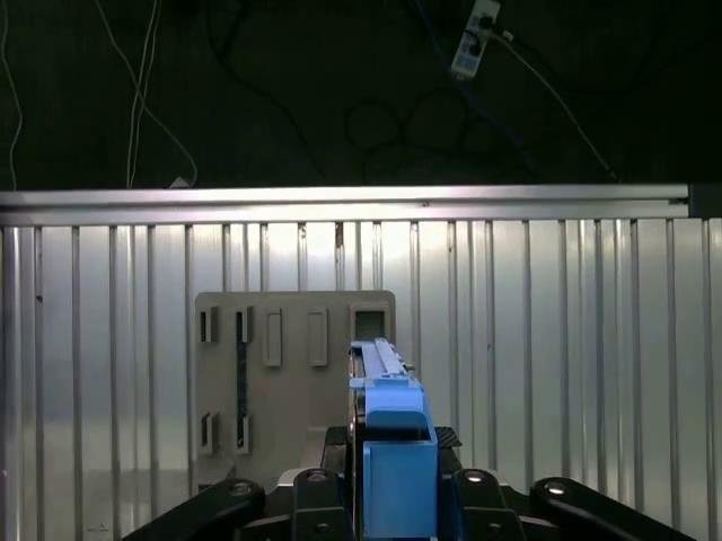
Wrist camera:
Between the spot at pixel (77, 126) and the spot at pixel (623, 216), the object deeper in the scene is the spot at pixel (77, 126).
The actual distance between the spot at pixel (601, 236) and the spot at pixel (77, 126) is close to 1419 millimeters.
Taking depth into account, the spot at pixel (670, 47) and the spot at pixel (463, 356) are 1418 millimeters apart.
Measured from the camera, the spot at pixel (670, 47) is 1332 millimeters away.
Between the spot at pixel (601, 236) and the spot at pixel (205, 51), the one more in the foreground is the spot at pixel (601, 236).
